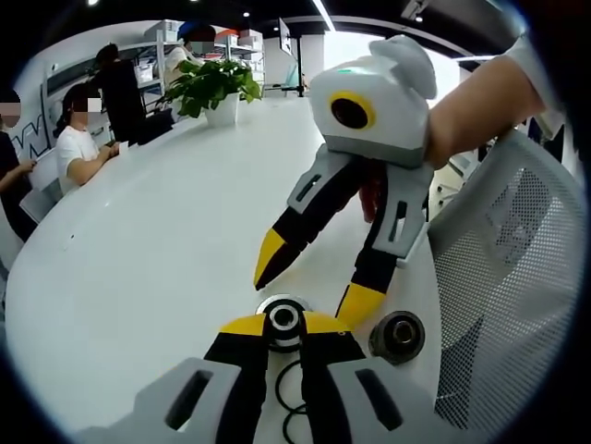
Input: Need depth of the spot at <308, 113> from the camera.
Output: 788 millimeters
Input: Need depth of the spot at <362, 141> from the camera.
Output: 111 millimeters
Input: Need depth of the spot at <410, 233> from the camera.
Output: 105 millimeters
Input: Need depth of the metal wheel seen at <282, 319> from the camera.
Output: 127 millimeters
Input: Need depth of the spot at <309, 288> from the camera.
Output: 163 millimeters
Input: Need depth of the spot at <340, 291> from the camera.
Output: 158 millimeters
